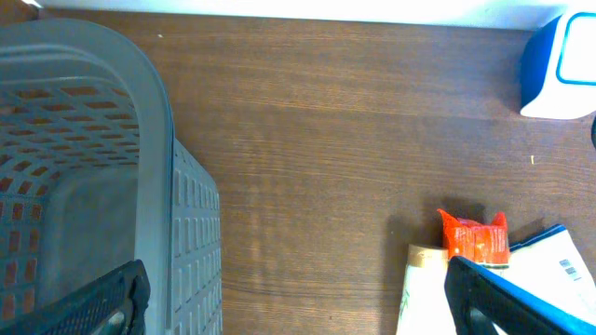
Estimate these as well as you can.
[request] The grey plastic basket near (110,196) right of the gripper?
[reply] No
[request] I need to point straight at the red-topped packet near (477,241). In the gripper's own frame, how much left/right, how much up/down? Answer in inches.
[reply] 8.8 right, 7.0 down
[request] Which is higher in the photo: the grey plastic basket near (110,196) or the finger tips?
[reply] The grey plastic basket near (110,196)
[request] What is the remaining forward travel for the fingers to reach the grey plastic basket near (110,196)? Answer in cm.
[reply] 29.7
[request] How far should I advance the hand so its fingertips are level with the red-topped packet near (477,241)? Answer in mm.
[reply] 228
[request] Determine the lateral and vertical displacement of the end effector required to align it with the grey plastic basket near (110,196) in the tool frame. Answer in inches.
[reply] 10.7 left, 6.1 down
